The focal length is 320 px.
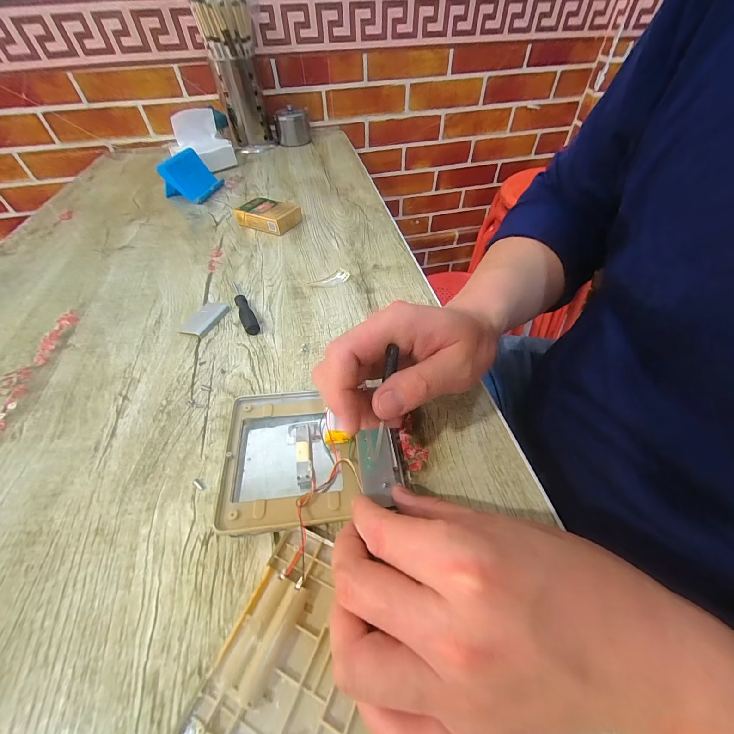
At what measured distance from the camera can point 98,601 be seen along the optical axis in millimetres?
189

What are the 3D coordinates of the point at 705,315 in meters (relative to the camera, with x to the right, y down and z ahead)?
(0.198, -0.030, 0.186)

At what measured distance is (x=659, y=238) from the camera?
7.96 inches

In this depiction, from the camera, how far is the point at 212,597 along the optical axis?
188 millimetres

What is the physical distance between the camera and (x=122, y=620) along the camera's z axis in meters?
0.18

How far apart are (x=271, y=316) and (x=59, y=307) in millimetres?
257

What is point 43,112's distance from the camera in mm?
713

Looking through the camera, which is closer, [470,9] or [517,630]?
[517,630]

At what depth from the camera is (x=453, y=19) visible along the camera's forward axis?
0.76 m

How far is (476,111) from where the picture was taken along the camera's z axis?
0.91 m

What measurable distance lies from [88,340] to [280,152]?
2.123ft

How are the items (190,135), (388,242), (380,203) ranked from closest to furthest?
(388,242) < (380,203) < (190,135)

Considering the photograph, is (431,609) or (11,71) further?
(11,71)

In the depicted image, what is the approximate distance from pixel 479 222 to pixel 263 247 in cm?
99.7

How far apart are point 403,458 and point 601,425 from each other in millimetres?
167

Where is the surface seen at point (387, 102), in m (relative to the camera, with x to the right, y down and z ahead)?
(0.055, -0.702, 0.846)

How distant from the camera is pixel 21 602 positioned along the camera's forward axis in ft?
0.62

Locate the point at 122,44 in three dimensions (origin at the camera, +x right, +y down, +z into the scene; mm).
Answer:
(-500, -661, 653)

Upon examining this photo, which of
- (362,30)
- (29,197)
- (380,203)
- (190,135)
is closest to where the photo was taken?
(380,203)

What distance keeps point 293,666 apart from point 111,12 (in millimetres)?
1054

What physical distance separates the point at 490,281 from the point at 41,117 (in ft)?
3.51

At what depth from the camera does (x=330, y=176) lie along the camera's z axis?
622 millimetres

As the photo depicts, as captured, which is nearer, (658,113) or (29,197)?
(658,113)
